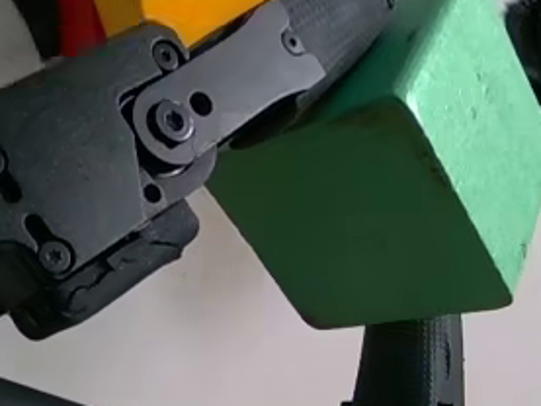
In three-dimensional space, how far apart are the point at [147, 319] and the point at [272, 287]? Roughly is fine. about 7 cm
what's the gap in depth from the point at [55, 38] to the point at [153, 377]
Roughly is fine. about 7 cm
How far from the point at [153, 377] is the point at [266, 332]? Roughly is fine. about 6 cm
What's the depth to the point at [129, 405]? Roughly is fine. about 37 cm
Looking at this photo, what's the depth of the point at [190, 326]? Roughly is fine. about 37 cm
